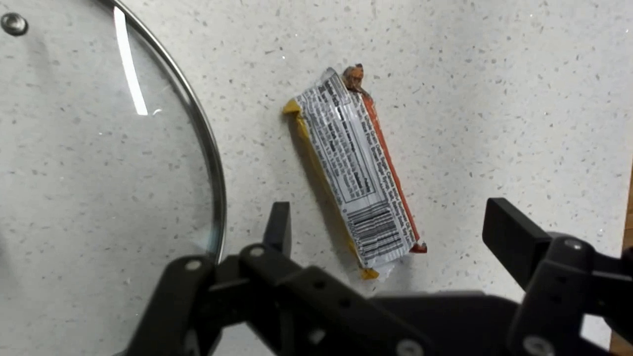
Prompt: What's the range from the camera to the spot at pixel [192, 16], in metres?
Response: Relative to the camera, the spot at pixel [192, 16] sits at a depth of 0.19 m.

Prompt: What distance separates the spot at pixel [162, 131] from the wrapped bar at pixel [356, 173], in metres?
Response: Straight-line distance, the spot at pixel [162, 131] to the wrapped bar at pixel [356, 173]: 0.11 m.

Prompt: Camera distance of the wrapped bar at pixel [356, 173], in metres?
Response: The depth at the wrapped bar at pixel [356, 173] is 0.19 m.

